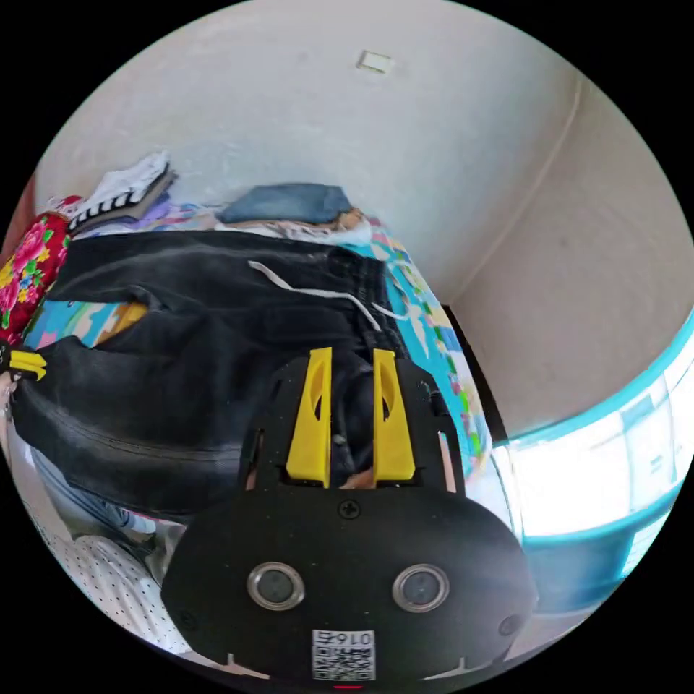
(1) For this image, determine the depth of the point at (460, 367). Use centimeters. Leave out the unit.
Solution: 55
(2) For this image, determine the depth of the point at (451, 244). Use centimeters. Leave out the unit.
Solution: 141
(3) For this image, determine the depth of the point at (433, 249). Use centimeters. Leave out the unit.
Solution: 145
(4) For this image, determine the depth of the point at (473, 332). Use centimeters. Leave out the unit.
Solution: 192
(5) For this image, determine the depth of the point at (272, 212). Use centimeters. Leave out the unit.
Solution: 65
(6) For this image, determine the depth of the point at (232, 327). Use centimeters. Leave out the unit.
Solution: 41
